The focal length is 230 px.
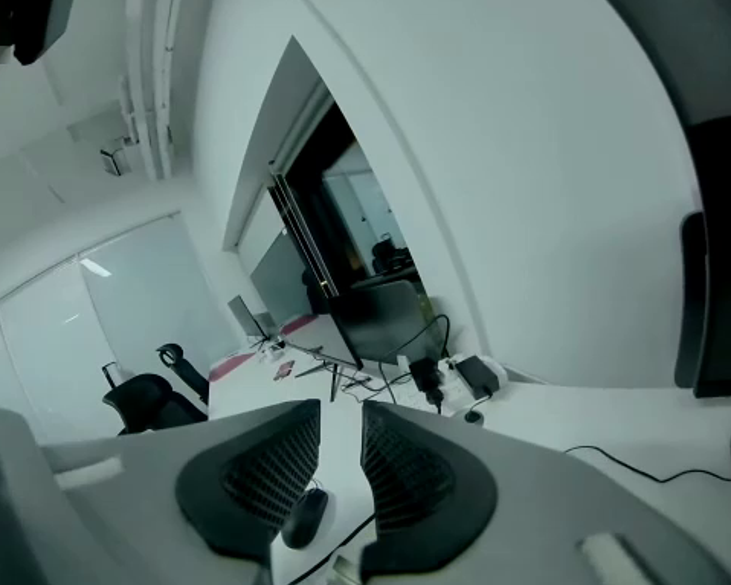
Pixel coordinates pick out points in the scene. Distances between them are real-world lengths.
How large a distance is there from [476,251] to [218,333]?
93.47 inches

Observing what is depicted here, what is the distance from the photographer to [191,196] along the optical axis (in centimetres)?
194.7

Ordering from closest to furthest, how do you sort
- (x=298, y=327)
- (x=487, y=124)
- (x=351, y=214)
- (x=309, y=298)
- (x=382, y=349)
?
(x=487, y=124) < (x=309, y=298) < (x=382, y=349) < (x=298, y=327) < (x=351, y=214)

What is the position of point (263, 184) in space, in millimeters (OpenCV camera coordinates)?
(-626, -682, 1270)

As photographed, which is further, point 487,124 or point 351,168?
point 351,168

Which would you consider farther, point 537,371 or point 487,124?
point 537,371

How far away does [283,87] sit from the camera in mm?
637

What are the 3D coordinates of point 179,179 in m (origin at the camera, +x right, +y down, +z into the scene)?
(-1.978, -1.240, 1.869)

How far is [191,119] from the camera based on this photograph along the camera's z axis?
1.382 meters

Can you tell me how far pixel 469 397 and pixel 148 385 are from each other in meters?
1.100

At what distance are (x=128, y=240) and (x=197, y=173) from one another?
0.975 metres

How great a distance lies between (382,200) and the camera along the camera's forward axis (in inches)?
32.56

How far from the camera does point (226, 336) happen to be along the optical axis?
2.071 m

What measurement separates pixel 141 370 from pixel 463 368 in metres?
2.594

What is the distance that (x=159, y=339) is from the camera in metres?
1.672

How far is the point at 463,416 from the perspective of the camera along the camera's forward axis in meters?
0.398

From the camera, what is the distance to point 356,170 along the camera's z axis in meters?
0.845

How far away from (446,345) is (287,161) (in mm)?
1116

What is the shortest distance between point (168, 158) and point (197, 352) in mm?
1956

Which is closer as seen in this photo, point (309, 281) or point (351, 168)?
point (309, 281)

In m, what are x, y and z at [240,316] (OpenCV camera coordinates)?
(-1.064, 0.211, 1.785)

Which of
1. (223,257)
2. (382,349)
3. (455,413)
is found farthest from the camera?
(223,257)

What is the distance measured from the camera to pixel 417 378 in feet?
1.545
